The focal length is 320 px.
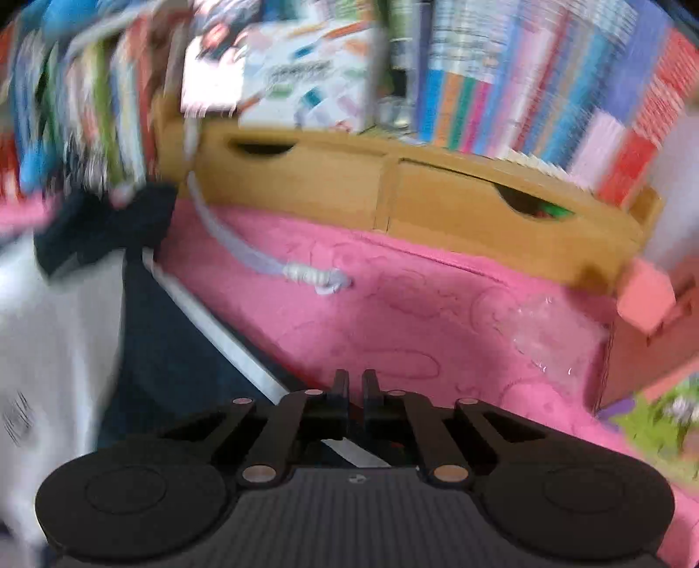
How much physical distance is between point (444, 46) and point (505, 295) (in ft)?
0.710

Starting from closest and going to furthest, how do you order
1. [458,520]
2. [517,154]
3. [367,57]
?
[458,520]
[367,57]
[517,154]

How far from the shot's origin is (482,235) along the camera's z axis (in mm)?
256

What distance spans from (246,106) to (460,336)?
26.4cm

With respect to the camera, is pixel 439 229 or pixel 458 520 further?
pixel 439 229

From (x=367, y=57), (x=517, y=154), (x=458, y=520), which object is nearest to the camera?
(x=458, y=520)

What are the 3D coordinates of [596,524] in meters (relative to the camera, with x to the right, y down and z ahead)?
(0.040, 0.037, 0.034)

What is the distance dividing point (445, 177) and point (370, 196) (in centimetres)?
6.4

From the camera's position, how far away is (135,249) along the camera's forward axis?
0.734ft

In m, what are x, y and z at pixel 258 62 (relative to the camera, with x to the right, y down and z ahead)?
(-0.082, -0.200, 0.215)

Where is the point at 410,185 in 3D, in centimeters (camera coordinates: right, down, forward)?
(4.3, -9.2, 25.1)

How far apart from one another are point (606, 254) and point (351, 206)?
0.234 m

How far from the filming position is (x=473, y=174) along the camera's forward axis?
23.3cm

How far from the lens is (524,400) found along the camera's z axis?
20.0 centimetres

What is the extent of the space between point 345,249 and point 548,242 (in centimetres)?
17.9

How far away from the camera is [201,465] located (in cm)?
5.5

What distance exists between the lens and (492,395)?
0.202 m

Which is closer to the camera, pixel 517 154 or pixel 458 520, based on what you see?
pixel 458 520

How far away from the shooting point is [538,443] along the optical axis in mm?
62

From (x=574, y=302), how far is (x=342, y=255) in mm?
223

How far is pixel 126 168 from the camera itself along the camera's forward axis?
345mm

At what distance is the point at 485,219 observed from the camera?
0.248 m

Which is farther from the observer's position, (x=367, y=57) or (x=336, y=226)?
(x=336, y=226)
